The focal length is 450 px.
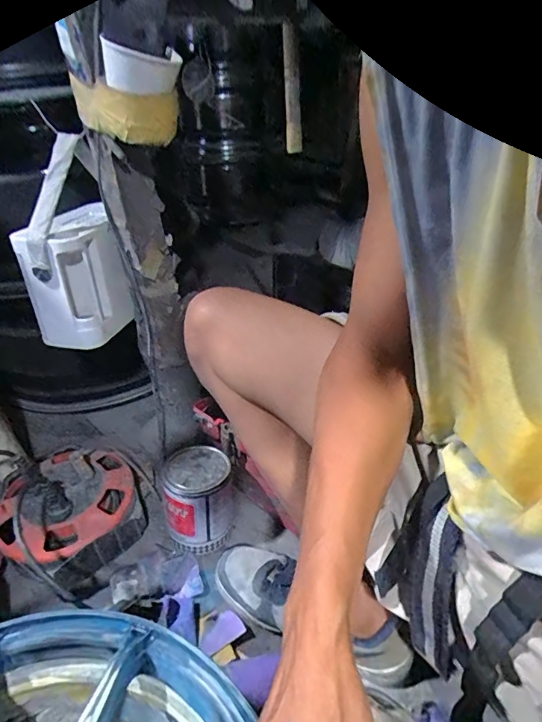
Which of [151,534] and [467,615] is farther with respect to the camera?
[151,534]

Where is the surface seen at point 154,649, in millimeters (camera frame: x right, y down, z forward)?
(-103, 255, 395)

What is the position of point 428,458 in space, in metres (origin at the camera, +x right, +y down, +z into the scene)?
(0.142, 0.088, 0.402)

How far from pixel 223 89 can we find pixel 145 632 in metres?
1.381

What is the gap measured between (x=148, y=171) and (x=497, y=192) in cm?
46.2

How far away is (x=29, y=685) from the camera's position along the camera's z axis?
1.351 ft

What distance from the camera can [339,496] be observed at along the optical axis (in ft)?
1.078

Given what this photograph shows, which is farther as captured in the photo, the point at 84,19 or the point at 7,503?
the point at 7,503

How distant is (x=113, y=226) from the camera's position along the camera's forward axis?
58.7 centimetres

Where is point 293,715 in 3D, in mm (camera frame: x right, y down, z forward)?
(13, 207, 260)

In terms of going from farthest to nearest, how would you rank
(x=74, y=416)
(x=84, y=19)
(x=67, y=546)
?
1. (x=74, y=416)
2. (x=67, y=546)
3. (x=84, y=19)

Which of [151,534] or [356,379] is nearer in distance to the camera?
[356,379]

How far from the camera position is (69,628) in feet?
1.356

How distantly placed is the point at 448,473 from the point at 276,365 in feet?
0.728

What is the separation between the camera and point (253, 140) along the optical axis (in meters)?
1.440

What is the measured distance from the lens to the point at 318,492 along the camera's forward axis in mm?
344

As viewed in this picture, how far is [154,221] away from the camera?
1.966 feet

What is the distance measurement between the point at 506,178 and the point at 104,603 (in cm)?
68.5

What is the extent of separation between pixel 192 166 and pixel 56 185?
39.26 inches

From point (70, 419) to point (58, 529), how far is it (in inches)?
13.58

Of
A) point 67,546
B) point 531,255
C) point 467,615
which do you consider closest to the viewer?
point 531,255

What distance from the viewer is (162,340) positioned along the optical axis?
2.234ft

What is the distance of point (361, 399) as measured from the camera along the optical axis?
36.5 centimetres
